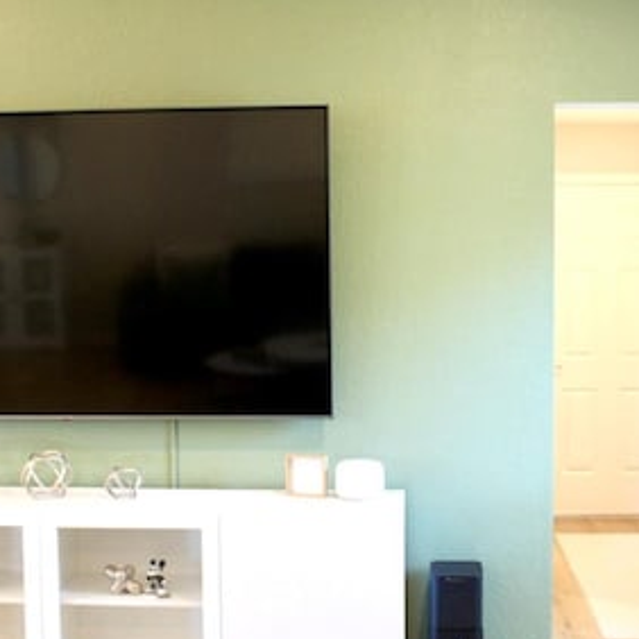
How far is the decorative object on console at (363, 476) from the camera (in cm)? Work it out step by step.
Opposite edges: (333, 479), (386, 479)
True size ~ 17.3 cm
Size in pixels = 386 - 333 = 53 px
Focal length ~ 960 px
Depth = focal length * true size / size in pixels = 960 * 17.3 / 53 = 313.4 cm
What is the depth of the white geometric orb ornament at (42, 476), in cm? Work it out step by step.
Opposite edges: (20, 473), (70, 473)
True size ~ 17.7 cm
Size in pixels = 70 - 20 = 50 px
Depth = focal length * true size / size in pixels = 960 * 17.7 / 50 = 339.8 cm
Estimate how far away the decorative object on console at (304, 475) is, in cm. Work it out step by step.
Opposite edges: (307, 453), (307, 497)
True size ~ 14.5 cm
Size in pixels = 497 - 453 = 44 px
Depth = focal length * true size / size in pixels = 960 * 14.5 / 44 = 316.4 cm
